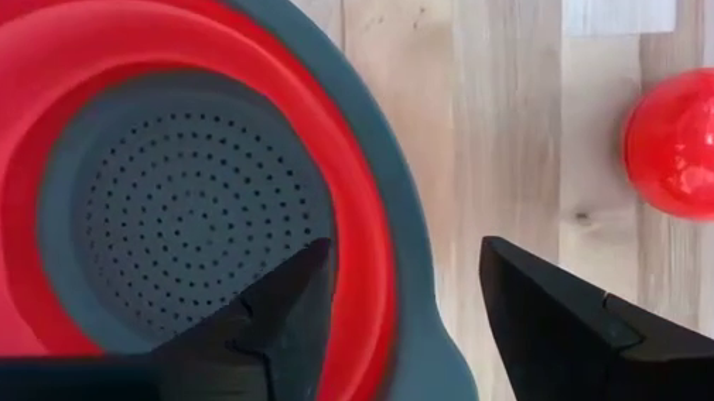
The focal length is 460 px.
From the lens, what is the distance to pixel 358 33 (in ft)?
0.619

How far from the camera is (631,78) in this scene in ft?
0.585

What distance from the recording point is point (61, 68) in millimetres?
187

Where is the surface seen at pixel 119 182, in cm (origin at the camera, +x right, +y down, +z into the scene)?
(-10.4, -0.8, 20.6)

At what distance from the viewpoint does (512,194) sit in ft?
0.630

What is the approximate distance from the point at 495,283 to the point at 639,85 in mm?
135

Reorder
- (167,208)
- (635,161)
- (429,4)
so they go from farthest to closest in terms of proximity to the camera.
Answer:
(167,208) > (429,4) > (635,161)

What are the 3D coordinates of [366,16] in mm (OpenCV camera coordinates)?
(4, -76, 187)

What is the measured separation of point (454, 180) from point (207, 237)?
0.361 feet

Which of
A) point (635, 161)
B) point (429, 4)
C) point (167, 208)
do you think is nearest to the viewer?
point (635, 161)

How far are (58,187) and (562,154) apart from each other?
0.219 metres

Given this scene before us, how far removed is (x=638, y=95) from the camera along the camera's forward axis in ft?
0.587

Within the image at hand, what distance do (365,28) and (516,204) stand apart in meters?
0.097

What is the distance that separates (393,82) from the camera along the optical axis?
190mm

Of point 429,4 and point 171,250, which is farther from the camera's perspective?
point 171,250

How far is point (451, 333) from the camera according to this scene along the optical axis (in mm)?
206

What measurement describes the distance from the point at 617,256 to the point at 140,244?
207 millimetres

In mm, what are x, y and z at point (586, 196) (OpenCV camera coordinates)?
(96, -2, 188)

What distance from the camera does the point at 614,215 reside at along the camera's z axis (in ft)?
0.617

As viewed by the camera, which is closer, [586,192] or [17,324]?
[586,192]

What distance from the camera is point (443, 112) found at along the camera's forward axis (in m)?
0.190

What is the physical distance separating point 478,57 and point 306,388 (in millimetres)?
150
